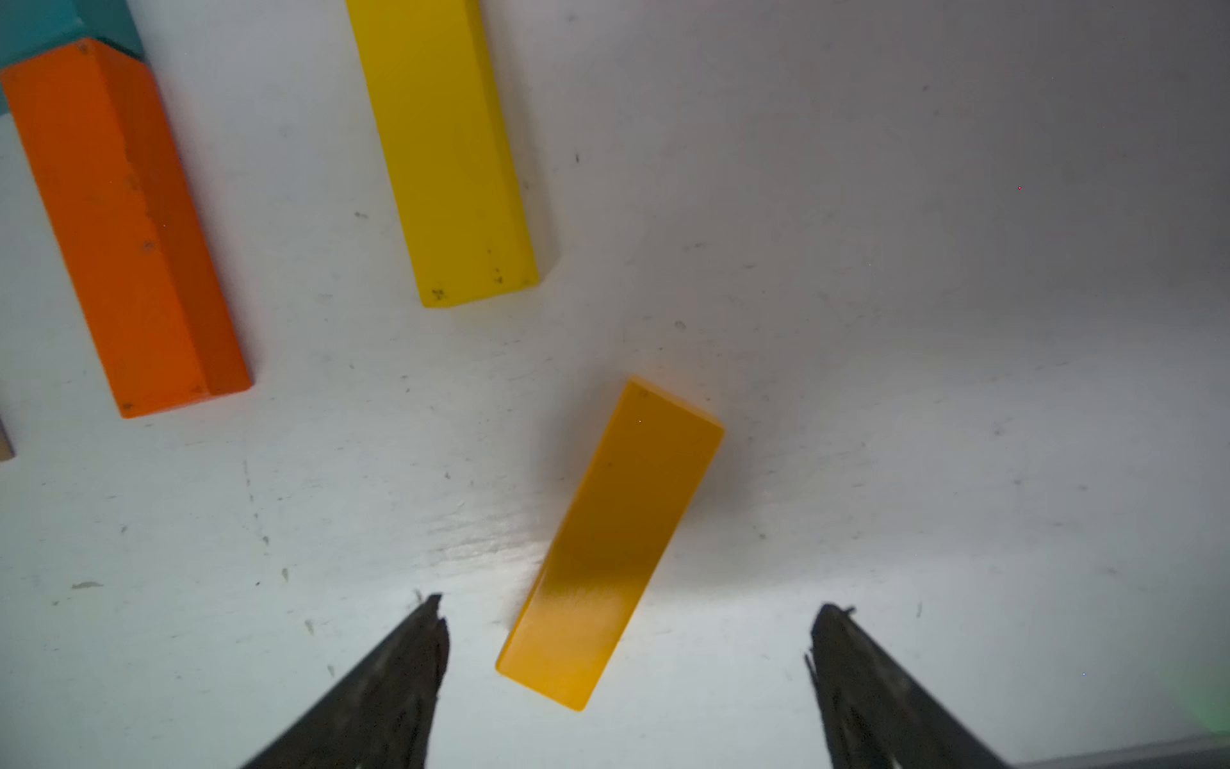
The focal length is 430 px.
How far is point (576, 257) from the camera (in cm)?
12.4
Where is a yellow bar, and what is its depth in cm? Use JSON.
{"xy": [660, 439], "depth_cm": 11.4}
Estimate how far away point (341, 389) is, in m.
0.131
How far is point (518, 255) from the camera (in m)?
0.110
